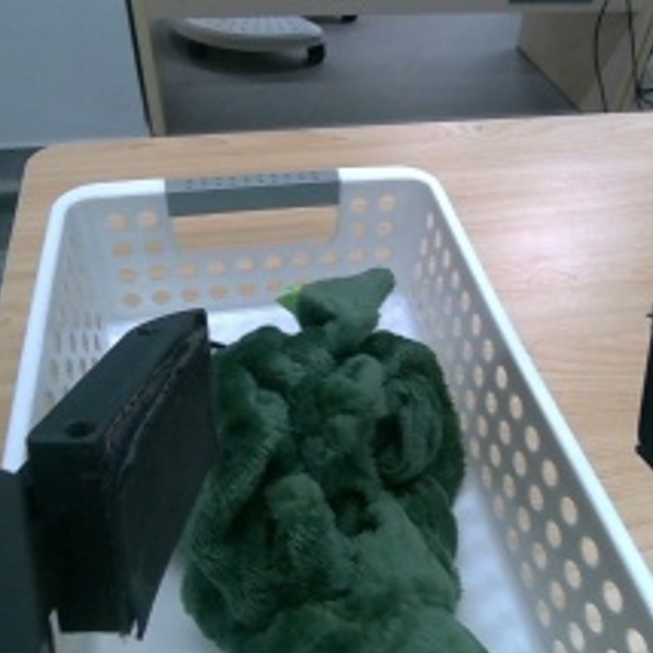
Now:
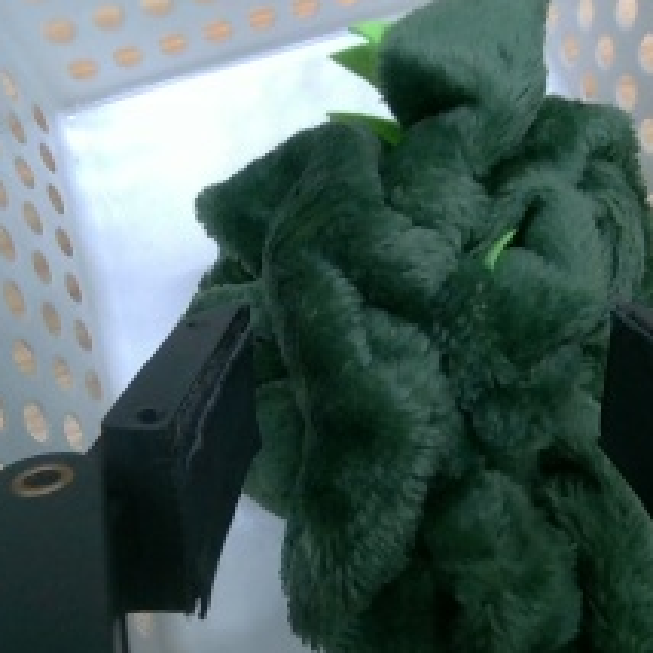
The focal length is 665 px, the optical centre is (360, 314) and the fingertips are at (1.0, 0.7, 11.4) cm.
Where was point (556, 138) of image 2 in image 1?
[383, 349]
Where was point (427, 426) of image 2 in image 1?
[273, 429]
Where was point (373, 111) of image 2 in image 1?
[293, 329]
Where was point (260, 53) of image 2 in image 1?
[241, 309]
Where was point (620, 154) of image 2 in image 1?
[431, 373]
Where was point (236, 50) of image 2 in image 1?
[227, 304]
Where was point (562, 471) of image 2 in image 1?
[350, 496]
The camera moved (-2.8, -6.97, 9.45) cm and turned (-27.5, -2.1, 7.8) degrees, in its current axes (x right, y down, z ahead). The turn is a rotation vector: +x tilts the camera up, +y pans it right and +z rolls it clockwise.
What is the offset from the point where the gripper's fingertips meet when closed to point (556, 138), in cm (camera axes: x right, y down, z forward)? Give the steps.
Match in image 1: (383, 349)
Lens distortion: small
With the camera's turn undone = (383, 349) rotated by (27.5, 2.1, -7.8) degrees = (393, 6)
Disparity in x = 393 - 556 = -163 px
Pixels from centre = 393 - 360 = 33 px
Depth = (focal length * move right - pixels from centre * move ahead) / disparity = (665 * (-2.8) - 33 * 9.45) / (-163) = (-1862 - 311.85) / (-163) = -2173.85 / (-163) = 13.3 cm
Right of the camera = (x - centre x) * depth / focal length = (556 - 360) * 13.3 / 665 = 3.9 cm
Down from the camera = (y - centre y) * depth / focal length = (138 - 314) * 13.3 / 665 = -3.5 cm
From the fingertips = (right, down, depth) - fingertips = (3.9, -3.5, 13.3) - (1.0, 0.7, 11.4) = (2.9, -4.2, 1.9) cm
If I closed now, would that point be between the fingertips? no
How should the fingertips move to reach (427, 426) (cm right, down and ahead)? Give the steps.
Match in image 1: (273, 429)
Lens distortion: small
With the camera's turn undone = (273, 429) rotated by (27.5, 2.1, -7.8) degrees = (290, 113)
Disparity in y = 113 - 426 = -313 px
Pixels from centre = 113 - 314 = -201 px
Depth = (focal length * move down - pixels from centre * move ahead) / disparity = (665 * (-6.97) - (-201) * 9.45) / (-313) = (-4635.05 - (-1899.45)) / (-313) = -2735.6 / (-313) = 8.7 cm
Right of the camera = (x - centre x) * depth / focal length = (427 - 360) * 8.7 / 665 = 0.9 cm
Down from the camera = (y - centre y) * depth / focal length = (426 - 314) * 8.7 / 665 = 1.5 cm
From the fingertips = (right, down, depth) - fingertips = (0.9, 1.5, 8.7) - (1.0, 0.7, 11.4) = (-0.1, 0.8, -2.7) cm
If I closed now, would that point be between the fingertips? maybe
